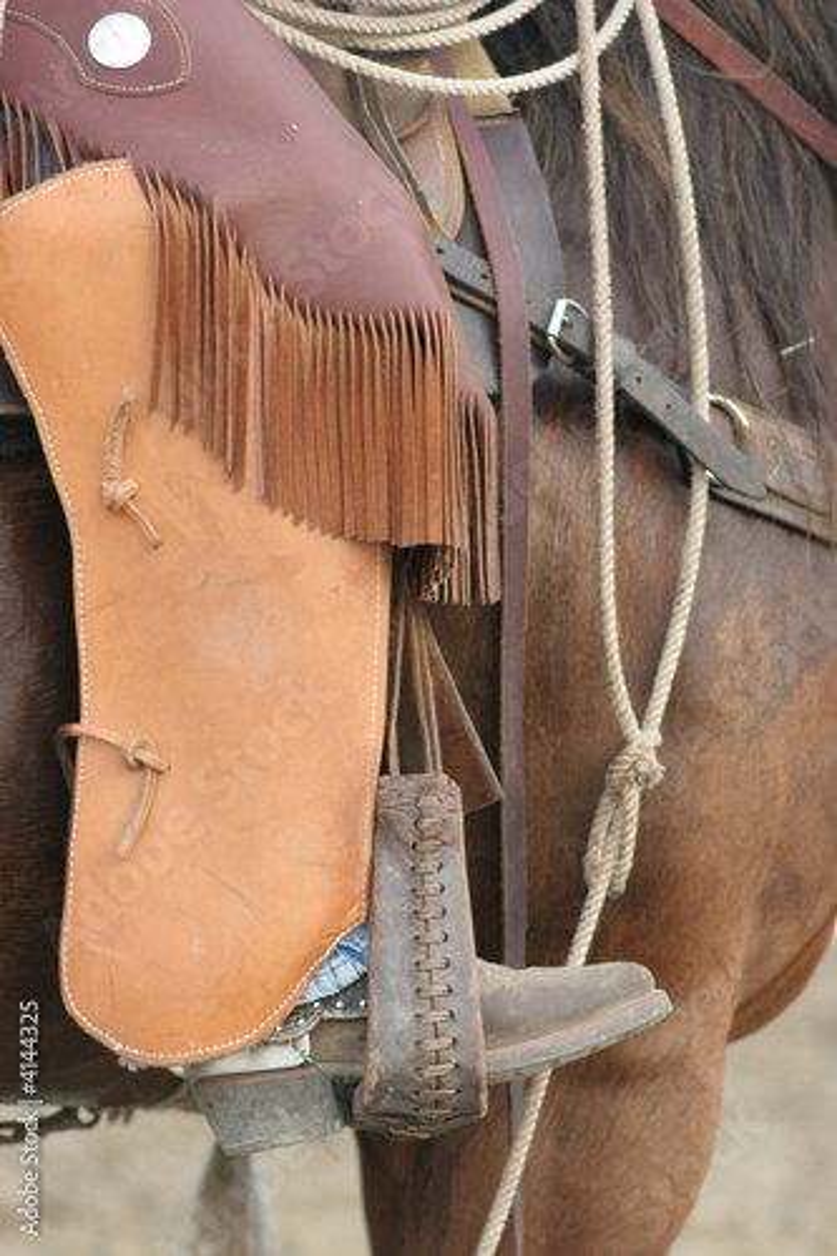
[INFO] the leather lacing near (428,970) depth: 1.3 metres
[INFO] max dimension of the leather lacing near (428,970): 0.2 metres
